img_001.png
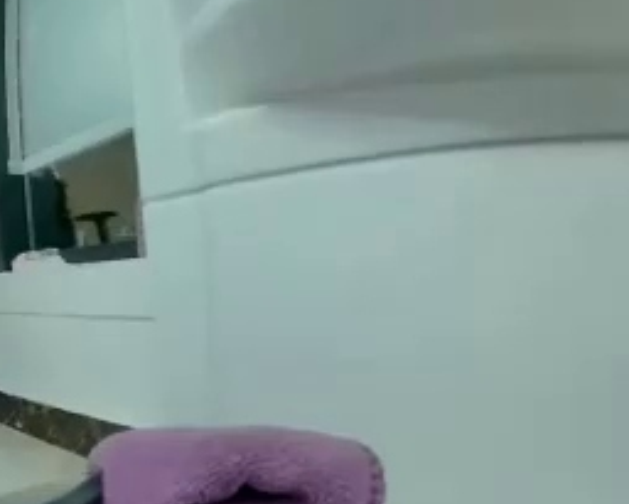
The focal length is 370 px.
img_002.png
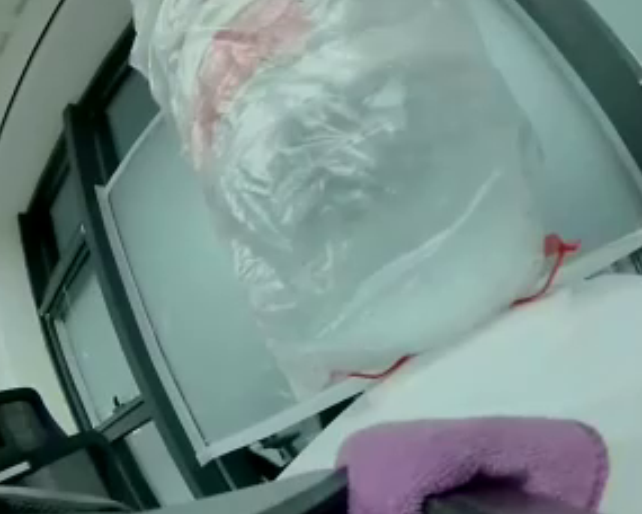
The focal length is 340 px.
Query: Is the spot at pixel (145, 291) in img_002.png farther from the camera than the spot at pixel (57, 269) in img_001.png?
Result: yes
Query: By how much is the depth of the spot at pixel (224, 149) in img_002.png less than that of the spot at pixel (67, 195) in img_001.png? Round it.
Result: 0.83 m
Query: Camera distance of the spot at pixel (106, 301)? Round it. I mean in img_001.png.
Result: 0.52 m
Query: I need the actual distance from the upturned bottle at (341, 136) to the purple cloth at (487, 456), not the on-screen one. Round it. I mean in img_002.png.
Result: 0.16 m
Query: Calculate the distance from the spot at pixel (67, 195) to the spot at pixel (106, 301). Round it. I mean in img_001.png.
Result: 0.78 m
